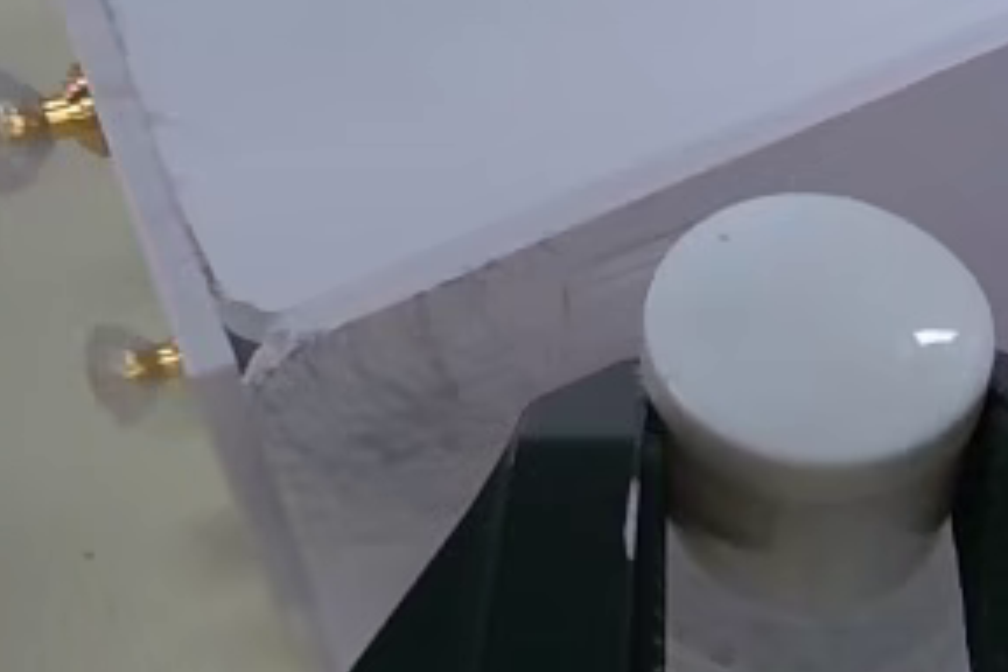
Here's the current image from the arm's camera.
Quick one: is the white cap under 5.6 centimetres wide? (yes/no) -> yes
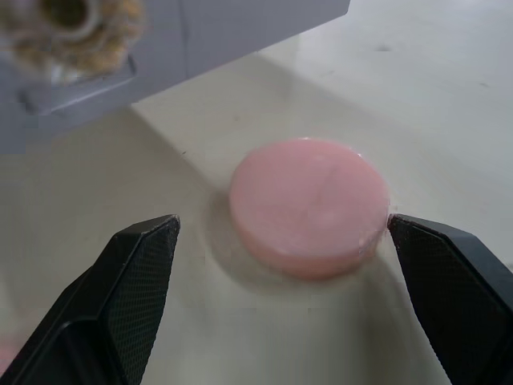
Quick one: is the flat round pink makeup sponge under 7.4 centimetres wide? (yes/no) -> yes
